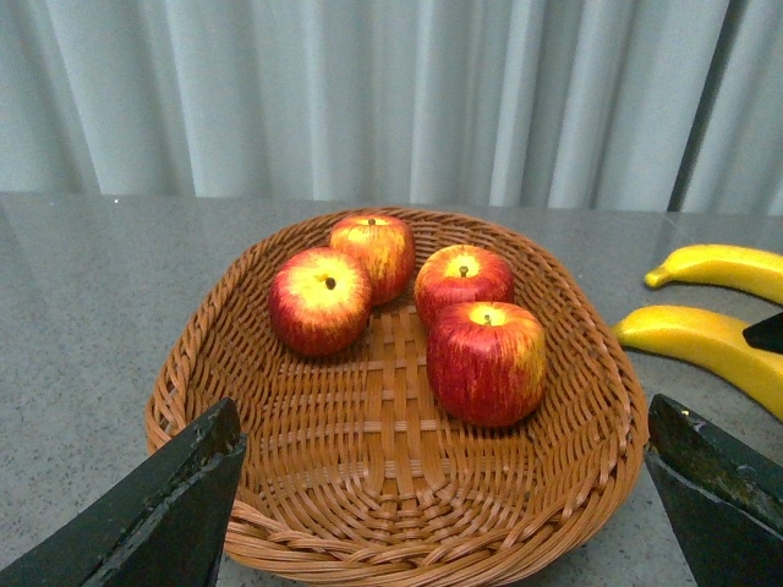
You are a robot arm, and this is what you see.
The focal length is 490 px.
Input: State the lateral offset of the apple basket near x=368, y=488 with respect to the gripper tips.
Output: left 2.0 centimetres
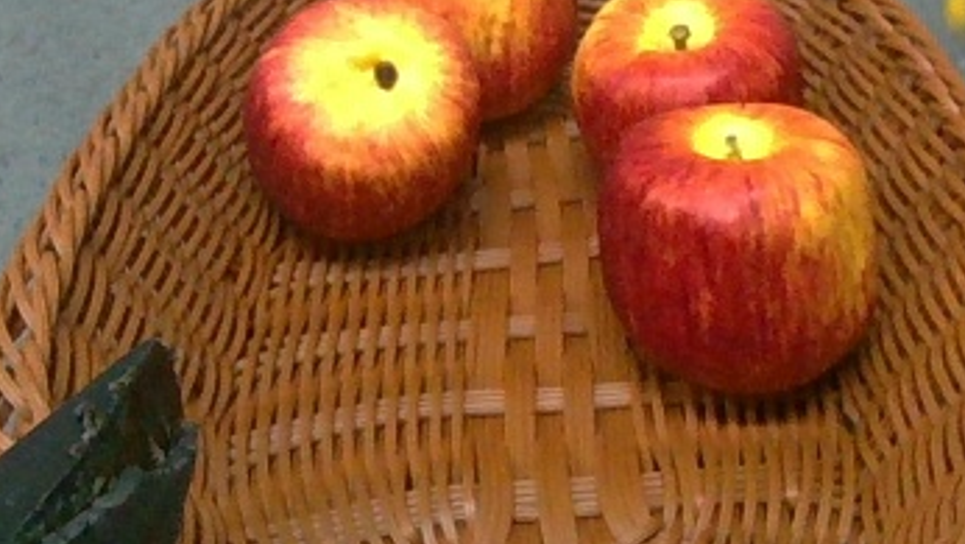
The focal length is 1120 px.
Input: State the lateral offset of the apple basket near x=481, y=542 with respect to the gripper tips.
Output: left 1.9 centimetres
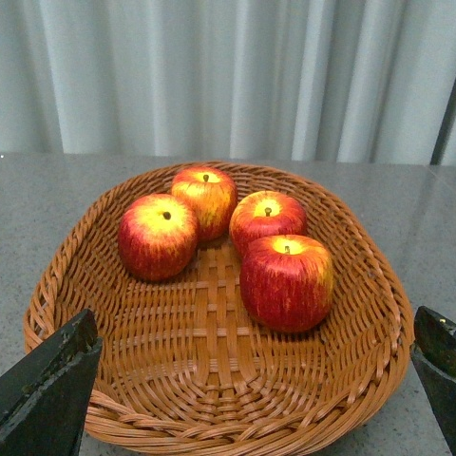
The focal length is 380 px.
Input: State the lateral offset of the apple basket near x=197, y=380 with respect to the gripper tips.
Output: left 2.0 centimetres
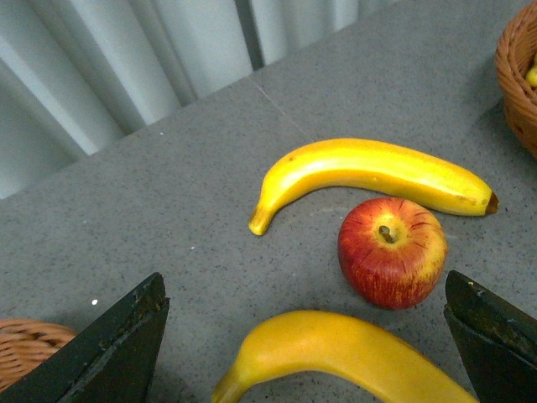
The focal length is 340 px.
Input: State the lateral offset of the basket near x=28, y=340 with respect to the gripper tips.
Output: left 15.5 centimetres
